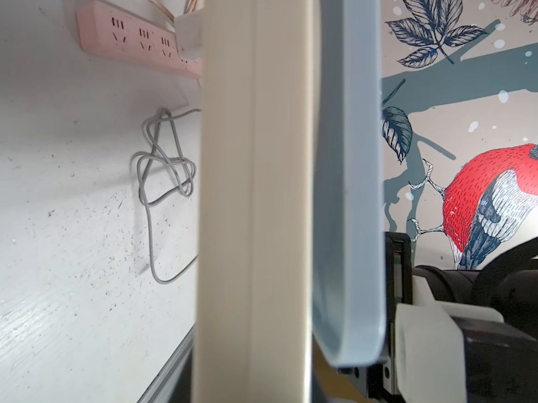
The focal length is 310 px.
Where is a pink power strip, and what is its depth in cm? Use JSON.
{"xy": [121, 37], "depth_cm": 33.2}
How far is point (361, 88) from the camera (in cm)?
6.9
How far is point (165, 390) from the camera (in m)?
0.40
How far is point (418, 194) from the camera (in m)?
0.76
